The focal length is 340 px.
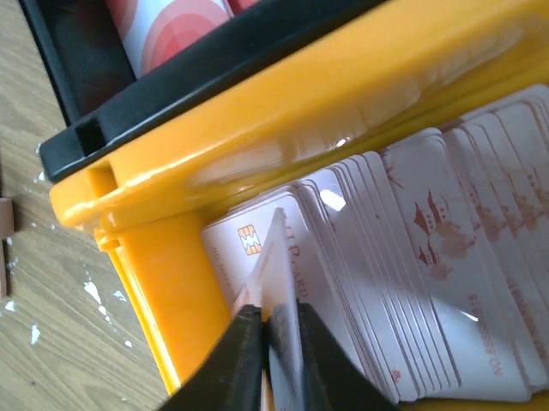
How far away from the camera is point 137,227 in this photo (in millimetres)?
114

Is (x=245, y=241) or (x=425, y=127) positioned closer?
(x=425, y=127)

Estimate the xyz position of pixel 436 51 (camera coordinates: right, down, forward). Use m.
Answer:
(0.025, -0.024, 0.052)

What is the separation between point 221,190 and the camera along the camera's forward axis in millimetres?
110

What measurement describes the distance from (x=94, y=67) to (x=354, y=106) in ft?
0.341

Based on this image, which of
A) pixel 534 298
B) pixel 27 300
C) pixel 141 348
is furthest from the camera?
pixel 27 300

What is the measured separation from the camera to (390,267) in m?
0.109

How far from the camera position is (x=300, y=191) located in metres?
0.117

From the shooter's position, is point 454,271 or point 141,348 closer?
point 454,271

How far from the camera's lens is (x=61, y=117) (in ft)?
0.577

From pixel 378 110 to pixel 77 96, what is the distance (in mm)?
98

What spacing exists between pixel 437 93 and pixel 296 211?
55mm

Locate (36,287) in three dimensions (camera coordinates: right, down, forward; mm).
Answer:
(-142, 48, 198)

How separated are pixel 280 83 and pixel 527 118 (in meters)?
0.082

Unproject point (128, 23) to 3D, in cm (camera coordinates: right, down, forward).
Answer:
(-6.2, -7.7, 13.9)

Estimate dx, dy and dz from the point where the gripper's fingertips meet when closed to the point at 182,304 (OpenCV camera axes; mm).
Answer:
(-34, 2, 24)

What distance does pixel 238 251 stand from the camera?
128 millimetres

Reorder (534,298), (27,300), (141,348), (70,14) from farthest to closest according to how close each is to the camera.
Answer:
(27,300) → (141,348) → (70,14) → (534,298)

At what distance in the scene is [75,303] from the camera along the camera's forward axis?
0.189 m

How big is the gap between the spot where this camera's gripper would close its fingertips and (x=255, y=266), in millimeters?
30

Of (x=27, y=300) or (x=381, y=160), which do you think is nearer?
(x=381, y=160)

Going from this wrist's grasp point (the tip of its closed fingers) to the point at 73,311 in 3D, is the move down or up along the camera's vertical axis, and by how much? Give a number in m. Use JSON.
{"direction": "down", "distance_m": 0.027}

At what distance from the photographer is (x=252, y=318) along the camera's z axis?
3.23 inches

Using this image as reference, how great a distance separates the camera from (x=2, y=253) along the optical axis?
0.654ft

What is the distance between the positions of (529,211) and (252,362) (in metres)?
0.088

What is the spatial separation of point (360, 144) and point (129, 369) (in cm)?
16.8

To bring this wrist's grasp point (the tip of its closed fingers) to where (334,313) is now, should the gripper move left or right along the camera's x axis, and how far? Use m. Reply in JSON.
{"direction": "right", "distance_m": 0.020}
